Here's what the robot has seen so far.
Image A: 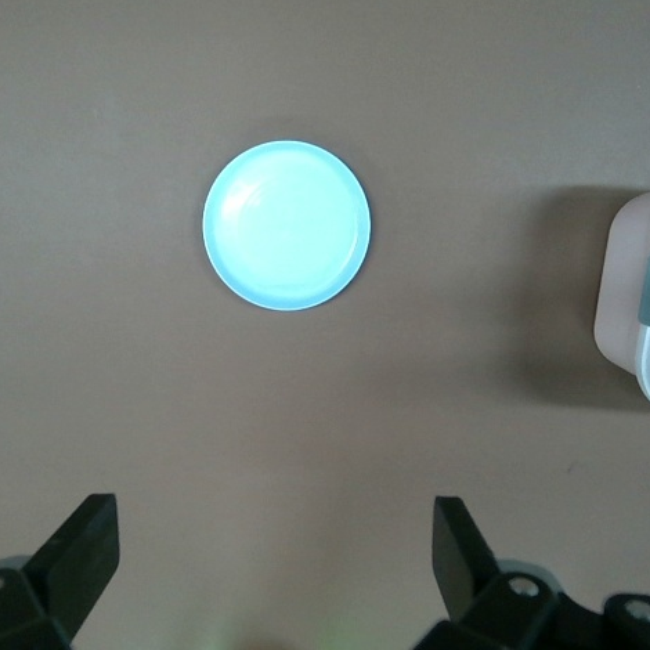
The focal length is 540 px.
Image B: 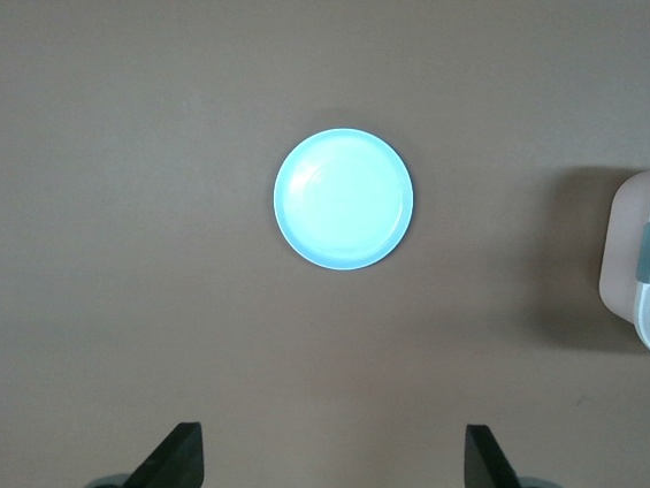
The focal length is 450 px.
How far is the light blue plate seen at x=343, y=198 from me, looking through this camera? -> 23.8 in
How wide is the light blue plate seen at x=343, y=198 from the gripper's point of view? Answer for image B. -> 7.4 in
